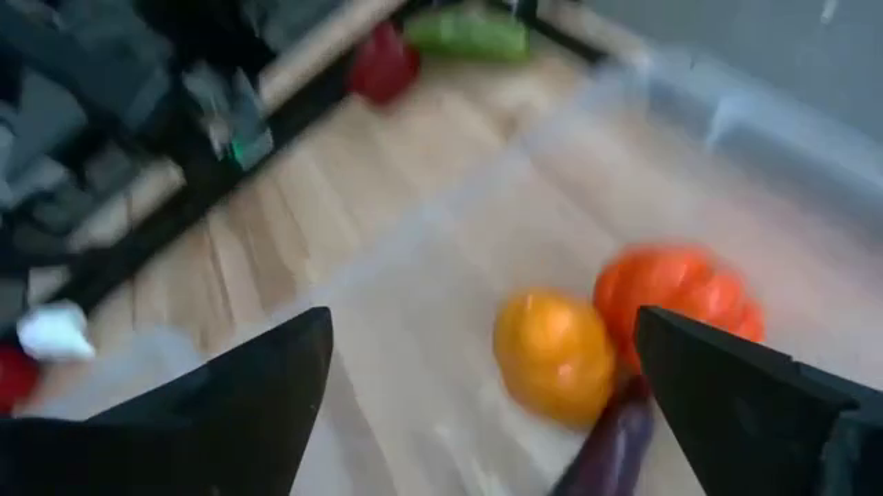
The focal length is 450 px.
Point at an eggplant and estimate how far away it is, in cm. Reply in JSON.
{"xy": [614, 441], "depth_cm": 23.3}
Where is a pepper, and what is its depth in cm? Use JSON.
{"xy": [676, 295], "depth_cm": 21.0}
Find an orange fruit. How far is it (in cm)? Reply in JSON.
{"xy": [555, 357], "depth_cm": 22.1}
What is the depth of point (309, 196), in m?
0.481
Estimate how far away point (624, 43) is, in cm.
38.8
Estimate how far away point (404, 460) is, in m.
0.305
